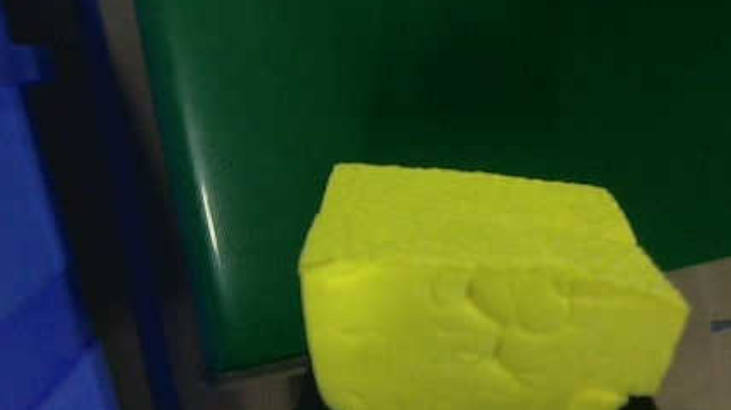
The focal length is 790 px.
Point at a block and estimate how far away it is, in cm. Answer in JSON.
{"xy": [484, 315], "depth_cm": 13.3}
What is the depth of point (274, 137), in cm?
26.3
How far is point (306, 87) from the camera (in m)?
0.263
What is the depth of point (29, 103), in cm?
31.2
